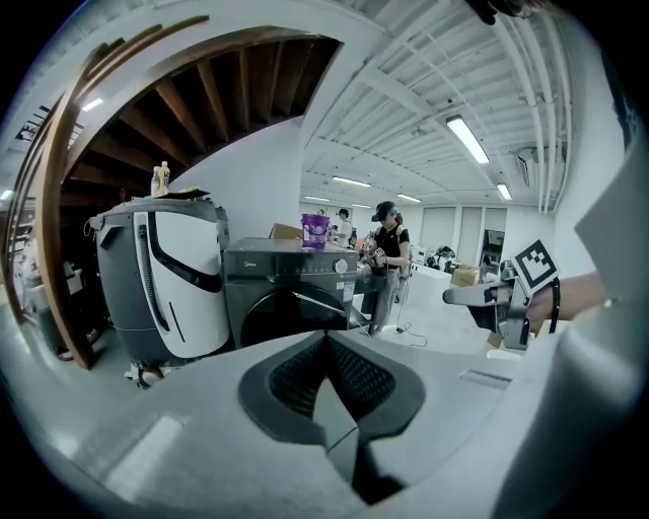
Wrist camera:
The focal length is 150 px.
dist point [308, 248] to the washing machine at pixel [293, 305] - 0.3 m.
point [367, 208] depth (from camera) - 5.2 m.
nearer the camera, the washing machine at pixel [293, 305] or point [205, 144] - The washing machine at pixel [293, 305].
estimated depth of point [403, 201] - 5.4 m.
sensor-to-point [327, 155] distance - 3.1 m.
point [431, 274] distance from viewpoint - 2.6 m.
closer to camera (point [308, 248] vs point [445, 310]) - Point [308, 248].
